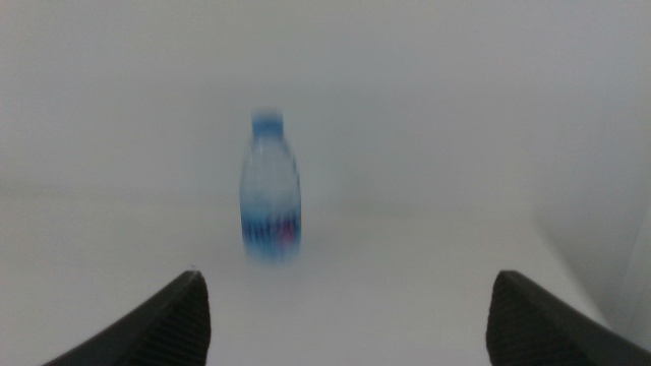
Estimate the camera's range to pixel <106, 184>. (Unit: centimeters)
66.9 centimeters

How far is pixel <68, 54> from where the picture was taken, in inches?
23.2 inches

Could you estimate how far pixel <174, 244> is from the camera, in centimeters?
52.3 centimeters

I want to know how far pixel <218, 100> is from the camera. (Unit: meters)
0.597 meters

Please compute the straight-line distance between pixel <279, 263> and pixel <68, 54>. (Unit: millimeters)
387 millimeters

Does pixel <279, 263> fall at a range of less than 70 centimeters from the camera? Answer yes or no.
yes

